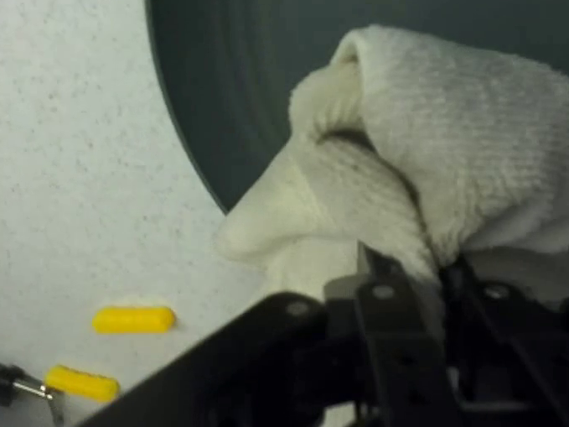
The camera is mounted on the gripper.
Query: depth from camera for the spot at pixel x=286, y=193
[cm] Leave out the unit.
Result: 16.4
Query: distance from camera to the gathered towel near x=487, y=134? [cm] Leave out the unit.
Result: 13.4
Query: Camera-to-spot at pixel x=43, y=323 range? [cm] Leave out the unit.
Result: 41.5
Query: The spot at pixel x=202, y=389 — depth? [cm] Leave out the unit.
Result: 9.9
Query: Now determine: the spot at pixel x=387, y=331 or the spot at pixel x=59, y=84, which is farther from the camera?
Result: spot at pixel x=59, y=84
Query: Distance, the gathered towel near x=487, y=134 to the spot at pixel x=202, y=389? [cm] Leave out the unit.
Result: 8.1
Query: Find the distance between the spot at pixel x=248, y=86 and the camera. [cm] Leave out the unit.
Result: 24.2
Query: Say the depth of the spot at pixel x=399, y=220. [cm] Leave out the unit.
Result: 14.2
